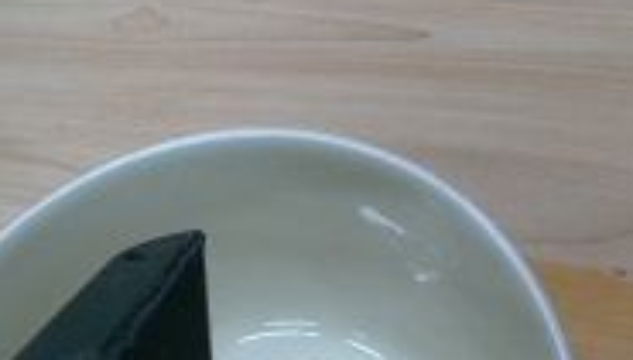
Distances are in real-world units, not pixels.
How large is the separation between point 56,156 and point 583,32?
173mm

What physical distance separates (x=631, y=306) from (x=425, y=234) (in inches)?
2.87

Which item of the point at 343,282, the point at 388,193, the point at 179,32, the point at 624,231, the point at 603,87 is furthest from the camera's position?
the point at 179,32

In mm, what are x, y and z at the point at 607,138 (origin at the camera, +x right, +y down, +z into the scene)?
(85, -12, 211)

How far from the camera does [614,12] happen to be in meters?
0.23

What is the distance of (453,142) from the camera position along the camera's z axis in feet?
0.73

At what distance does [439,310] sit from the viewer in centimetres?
15.1

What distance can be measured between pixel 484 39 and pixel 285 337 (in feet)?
0.40

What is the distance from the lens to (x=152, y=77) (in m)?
0.26

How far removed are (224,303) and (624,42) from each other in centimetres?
14.8

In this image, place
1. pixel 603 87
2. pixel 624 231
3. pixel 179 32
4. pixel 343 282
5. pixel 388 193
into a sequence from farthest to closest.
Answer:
1. pixel 179 32
2. pixel 603 87
3. pixel 624 231
4. pixel 343 282
5. pixel 388 193

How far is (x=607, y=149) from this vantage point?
209 millimetres

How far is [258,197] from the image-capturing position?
0.16 meters

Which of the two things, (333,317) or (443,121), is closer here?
(333,317)

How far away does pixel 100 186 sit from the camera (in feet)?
0.50

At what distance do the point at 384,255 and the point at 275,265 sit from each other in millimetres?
27

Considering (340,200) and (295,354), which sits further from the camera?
(295,354)

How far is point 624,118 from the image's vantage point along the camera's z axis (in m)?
0.21

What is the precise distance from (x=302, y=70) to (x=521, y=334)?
142 mm

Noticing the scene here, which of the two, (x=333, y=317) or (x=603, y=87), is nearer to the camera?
(x=333, y=317)

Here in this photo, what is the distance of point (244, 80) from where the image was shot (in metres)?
0.25

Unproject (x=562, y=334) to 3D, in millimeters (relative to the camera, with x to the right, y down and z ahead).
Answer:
(40, 25, 115)

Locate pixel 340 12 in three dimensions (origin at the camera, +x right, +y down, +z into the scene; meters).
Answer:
(0.009, -0.057, 0.258)
